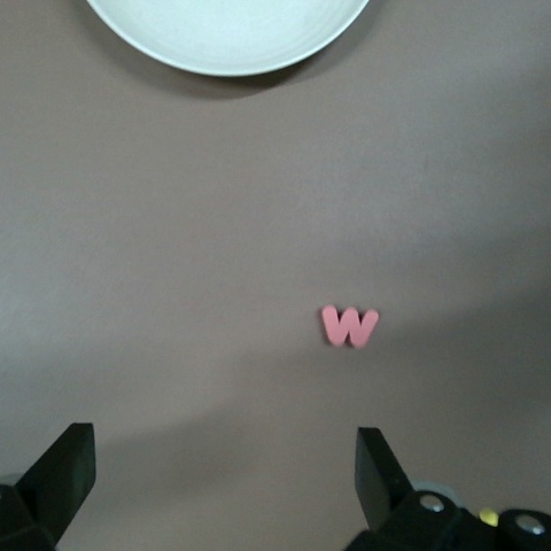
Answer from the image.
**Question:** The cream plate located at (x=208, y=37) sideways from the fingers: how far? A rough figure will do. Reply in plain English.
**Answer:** The left/right gap between the gripper fingers and the cream plate measures 2 cm left.

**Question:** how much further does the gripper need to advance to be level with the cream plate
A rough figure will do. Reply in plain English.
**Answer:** The cream plate lies ahead of the gripper tips, along the gripper axis, by 14 cm.

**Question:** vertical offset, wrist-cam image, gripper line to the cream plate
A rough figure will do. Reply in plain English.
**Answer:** To bring the jaws onto the cream plate vertically in the wrist view, the gripper should travel 21 cm up.

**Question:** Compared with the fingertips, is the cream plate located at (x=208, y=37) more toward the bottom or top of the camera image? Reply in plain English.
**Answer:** The cream plate located at (x=208, y=37) is nearer the top of the camera image than the fingertips.

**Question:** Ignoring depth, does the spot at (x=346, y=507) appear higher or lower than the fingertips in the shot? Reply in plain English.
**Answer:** In the shot, the spot at (x=346, y=507) appears lower than the fingertips.

